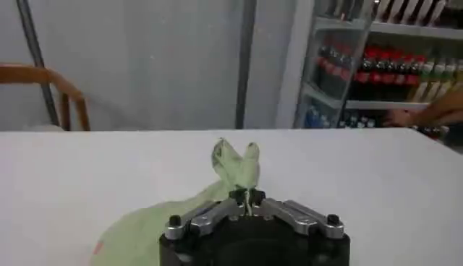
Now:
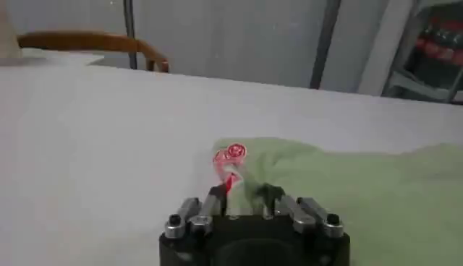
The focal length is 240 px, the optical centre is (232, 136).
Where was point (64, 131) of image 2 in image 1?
out of view
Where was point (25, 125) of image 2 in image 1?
out of view
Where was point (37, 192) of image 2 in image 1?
out of view
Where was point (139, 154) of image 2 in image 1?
out of view
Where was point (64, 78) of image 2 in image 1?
out of view
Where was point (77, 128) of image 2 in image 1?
out of view
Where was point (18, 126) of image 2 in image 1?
out of view
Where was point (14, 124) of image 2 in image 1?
out of view
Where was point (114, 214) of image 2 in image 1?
out of view
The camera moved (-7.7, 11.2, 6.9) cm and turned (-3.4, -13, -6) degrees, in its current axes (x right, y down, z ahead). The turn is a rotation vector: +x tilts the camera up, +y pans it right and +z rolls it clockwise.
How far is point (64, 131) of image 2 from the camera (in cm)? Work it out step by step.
Match in image 1: out of view, so can't triangulate
Estimated depth ≈ 27.5 cm
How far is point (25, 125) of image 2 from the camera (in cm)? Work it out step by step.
Match in image 1: out of view, so can't triangulate
Estimated depth ≈ 27.9 cm
